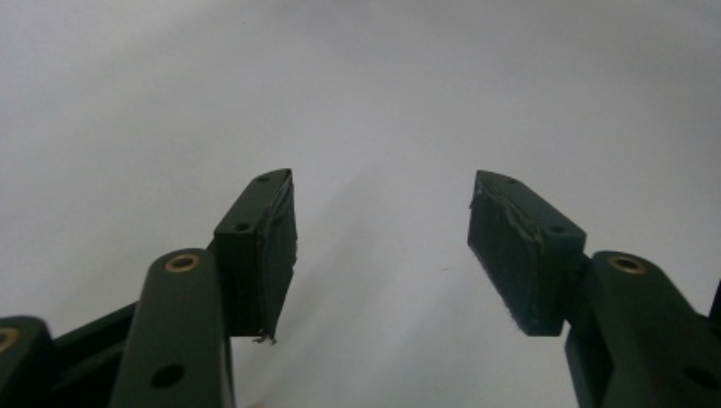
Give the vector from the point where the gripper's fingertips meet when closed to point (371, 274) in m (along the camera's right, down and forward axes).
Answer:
(0.000, 0.034, 0.046)

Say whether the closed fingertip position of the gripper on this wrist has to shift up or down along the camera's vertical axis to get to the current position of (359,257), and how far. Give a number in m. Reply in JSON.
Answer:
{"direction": "down", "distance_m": 0.027}

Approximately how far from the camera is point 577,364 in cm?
6.9

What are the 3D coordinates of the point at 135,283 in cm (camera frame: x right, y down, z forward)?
(-8.4, 2.9, 13.6)

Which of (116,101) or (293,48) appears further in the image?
(293,48)

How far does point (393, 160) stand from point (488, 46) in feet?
0.38

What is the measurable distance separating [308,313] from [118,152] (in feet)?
0.35

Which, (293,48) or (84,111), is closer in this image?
(84,111)

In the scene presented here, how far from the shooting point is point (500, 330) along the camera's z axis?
0.504 feet

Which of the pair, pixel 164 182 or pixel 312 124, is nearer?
pixel 164 182

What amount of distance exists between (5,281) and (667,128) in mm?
344

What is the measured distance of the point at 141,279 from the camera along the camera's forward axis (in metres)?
0.14

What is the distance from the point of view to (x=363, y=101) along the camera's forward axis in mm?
195

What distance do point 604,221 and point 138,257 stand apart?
0.22 metres

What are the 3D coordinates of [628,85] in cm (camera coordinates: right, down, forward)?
(17.8, -7.9, 24.4)

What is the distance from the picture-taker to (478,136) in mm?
199

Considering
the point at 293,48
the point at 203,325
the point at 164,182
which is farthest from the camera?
the point at 293,48

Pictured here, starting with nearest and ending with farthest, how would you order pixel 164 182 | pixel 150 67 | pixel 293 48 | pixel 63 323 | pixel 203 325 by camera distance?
pixel 203 325 < pixel 63 323 < pixel 164 182 < pixel 150 67 < pixel 293 48

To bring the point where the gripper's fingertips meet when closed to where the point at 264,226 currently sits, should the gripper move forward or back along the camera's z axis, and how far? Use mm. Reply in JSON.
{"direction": "back", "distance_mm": 27}

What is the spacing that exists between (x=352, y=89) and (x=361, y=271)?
100 millimetres

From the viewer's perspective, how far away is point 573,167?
20.2 centimetres

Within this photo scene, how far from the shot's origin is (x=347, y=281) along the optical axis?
0.496 feet

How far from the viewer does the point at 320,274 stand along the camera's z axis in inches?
5.91

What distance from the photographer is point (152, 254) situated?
142 mm

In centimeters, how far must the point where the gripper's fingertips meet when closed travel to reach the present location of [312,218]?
6.0

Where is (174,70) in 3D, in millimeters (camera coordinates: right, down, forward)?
(-93, -67, 182)

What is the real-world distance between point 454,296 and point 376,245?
0.04 metres
